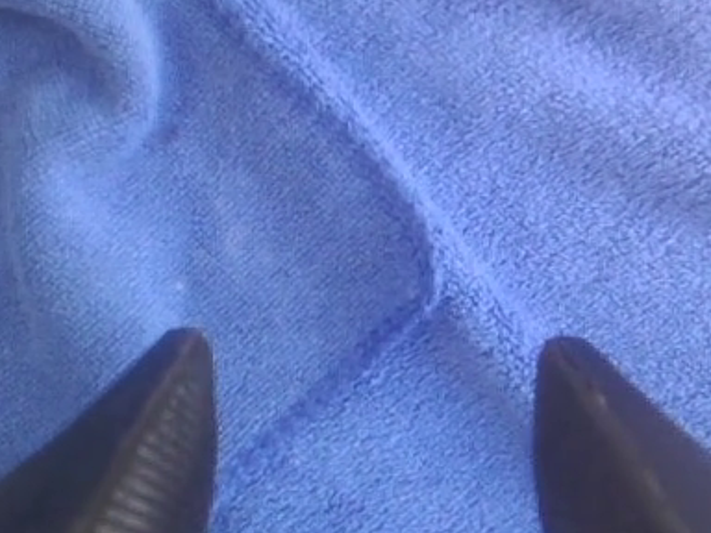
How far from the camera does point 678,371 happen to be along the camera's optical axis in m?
0.18

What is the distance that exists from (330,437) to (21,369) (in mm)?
63

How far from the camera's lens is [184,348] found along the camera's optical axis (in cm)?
11.0

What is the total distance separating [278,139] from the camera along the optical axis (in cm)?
17.9

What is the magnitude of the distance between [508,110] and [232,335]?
0.07 m

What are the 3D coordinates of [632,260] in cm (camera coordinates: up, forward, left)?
(0.1, 18.2, -5.5)

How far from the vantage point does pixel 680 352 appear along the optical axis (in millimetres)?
184

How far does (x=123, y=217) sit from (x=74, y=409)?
0.04 metres

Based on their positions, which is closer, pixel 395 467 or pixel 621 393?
pixel 621 393

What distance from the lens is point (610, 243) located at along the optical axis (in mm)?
182

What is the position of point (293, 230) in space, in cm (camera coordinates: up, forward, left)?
(0.7, 18.3, 1.2)

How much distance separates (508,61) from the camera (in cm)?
17.8

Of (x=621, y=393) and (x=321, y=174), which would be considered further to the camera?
(x=321, y=174)

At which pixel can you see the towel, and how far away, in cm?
[523, 34], 17.7 cm

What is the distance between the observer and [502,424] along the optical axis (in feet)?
0.61

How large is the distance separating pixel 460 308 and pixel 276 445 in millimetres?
47

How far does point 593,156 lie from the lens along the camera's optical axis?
0.590 feet

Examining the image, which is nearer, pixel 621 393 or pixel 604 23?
pixel 621 393
